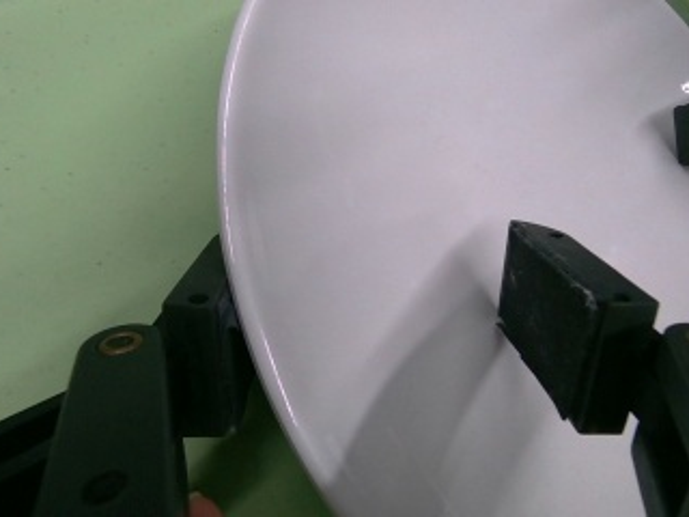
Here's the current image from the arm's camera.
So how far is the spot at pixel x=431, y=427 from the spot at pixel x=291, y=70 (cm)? Approx. 7.4 centimetres.
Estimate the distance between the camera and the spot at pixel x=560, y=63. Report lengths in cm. Approx. 15.1 centimetres.
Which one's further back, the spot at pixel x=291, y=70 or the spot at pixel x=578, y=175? The spot at pixel x=578, y=175.
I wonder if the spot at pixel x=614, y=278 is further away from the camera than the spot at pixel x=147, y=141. No.
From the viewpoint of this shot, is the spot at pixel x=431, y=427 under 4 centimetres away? No.
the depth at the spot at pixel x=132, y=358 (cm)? Approx. 6.5 centimetres.
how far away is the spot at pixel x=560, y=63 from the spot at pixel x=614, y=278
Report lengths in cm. Approx. 10.6 centimetres.
